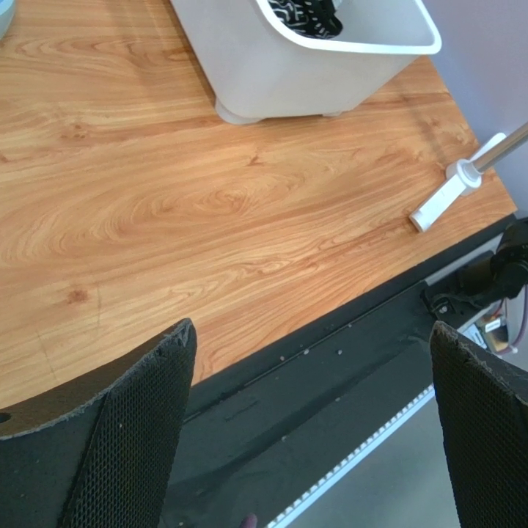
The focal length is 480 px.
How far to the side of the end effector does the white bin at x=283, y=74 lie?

Compared with the fingertips, the white bin at x=283, y=74 sits off to the side by 3.5 centimetres left.

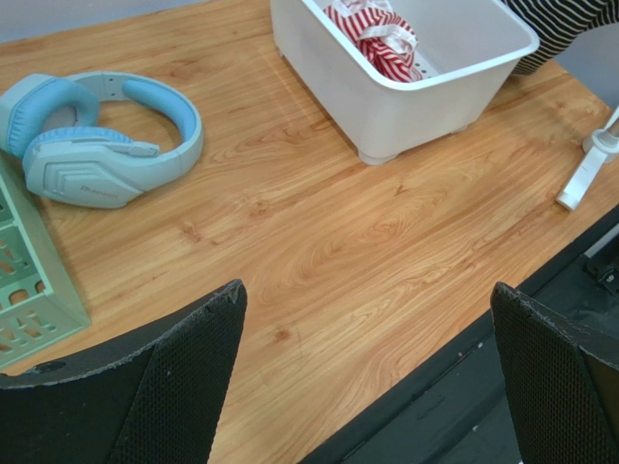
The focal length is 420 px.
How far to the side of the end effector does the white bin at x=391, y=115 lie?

Compared with the fingertips, the white bin at x=391, y=115 sits off to the side by 2.3 centimetres right.

